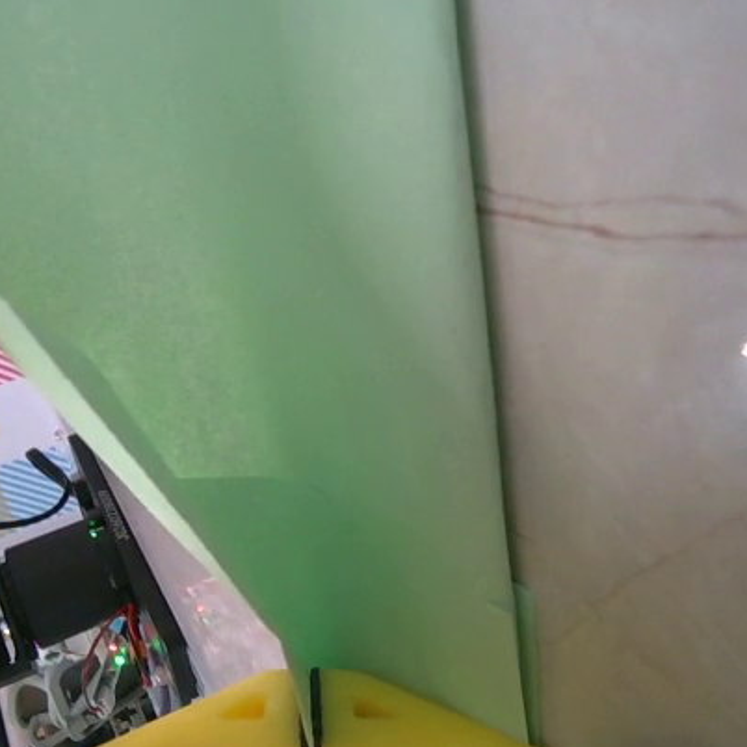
The depth at the green paper at 190,194 is 2 in.
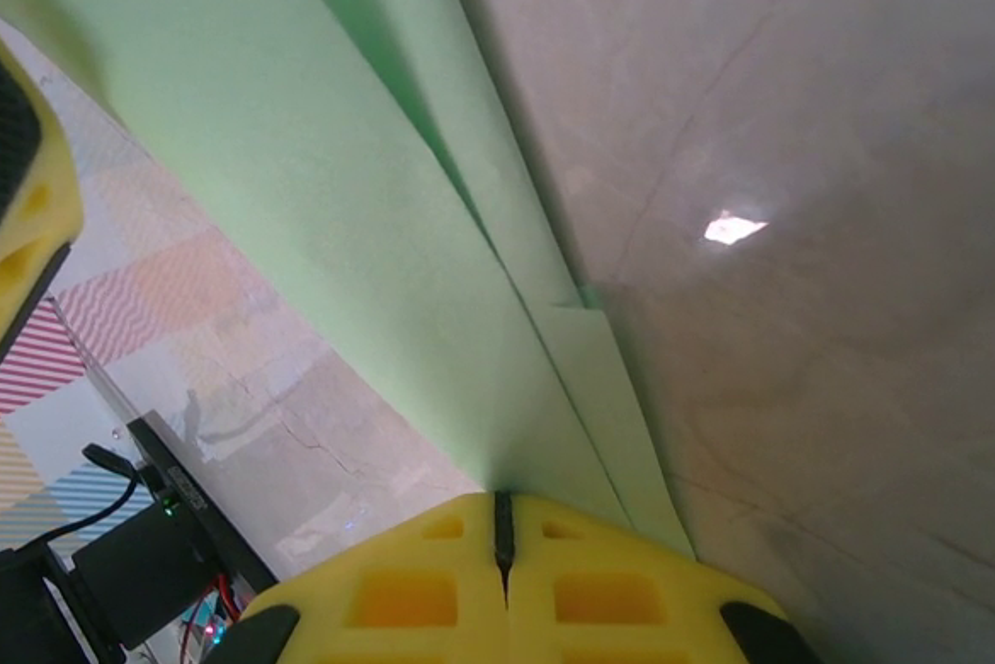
The depth at the paper at 264,21 is 3 in.
